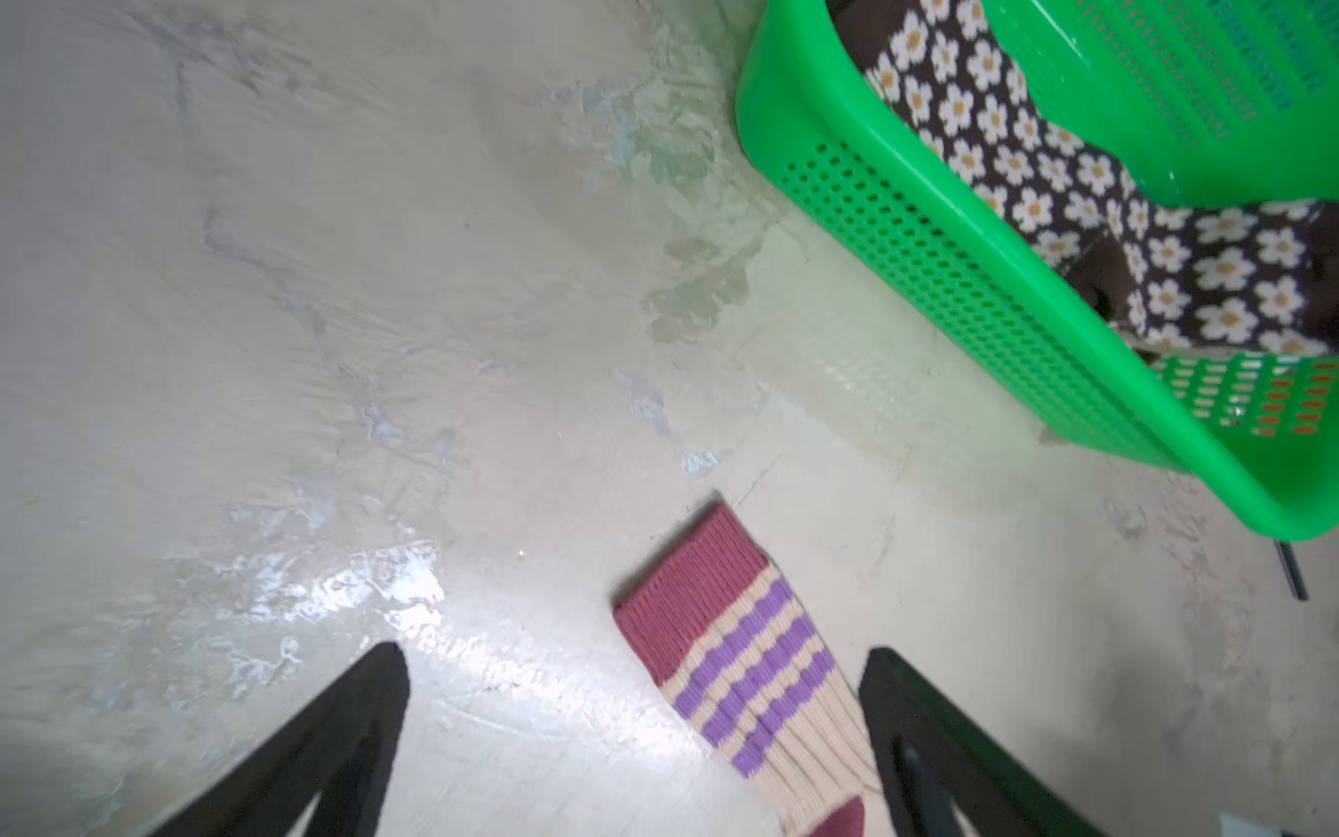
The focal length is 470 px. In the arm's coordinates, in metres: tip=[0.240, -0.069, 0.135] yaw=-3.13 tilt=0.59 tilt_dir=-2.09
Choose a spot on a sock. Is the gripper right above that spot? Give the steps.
Sock: at (713, 620)
Going straight down, the gripper lands at: (563, 536)
Offset right in the image ≈ 0.072 m
Offset up in the image ≈ -0.043 m
Image right, in the arm's axes = (cos(yaw), sin(yaw)) = (cos(-3.13), sin(-3.13)) = (-1.000, -0.012)
Image up, in the arm's axes = (-sin(yaw), cos(yaw)) = (0.012, -1.000)
Move = offset right × image right + offset up × image up = 0.072 × (-1.000, -0.012) + (-0.043) × (0.012, -1.000) = (-0.073, 0.042) m
Goal = tip + move = (0.240, -0.069) + (-0.073, 0.042) = (0.167, -0.027) m
Length of the move = √((-0.073)² + 0.042²) = 0.084 m
Lined up (within 0.02 m)? 0.084 ≥ 0.02, so no
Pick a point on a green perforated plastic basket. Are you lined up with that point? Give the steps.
Green perforated plastic basket: at (1192, 85)
Going straight down, the gripper lands at: (563, 536)
Offset right in the image ≈ 0.369 m
Offset up in the image ≈ 0.234 m
Image right, in the arm's axes = (cos(yaw), sin(yaw)) = (cos(-3.13), sin(-3.13)) = (-1.000, -0.012)
Image up, in the arm's axes = (-sin(yaw), cos(yaw)) = (0.012, -1.000)
Move = offset right × image right + offset up × image up = 0.369 × (-1.000, -0.012) + 0.234 × (0.012, -1.000) = (-0.366, -0.238) m
Goal = tip + move = (0.240, -0.069) + (-0.366, -0.238) = (-0.126, -0.307) m
Length of the move = √((-0.366)² + (-0.238)²) = 0.437 m
Lined up (within 0.02 m)? 0.437 ≥ 0.02, so no
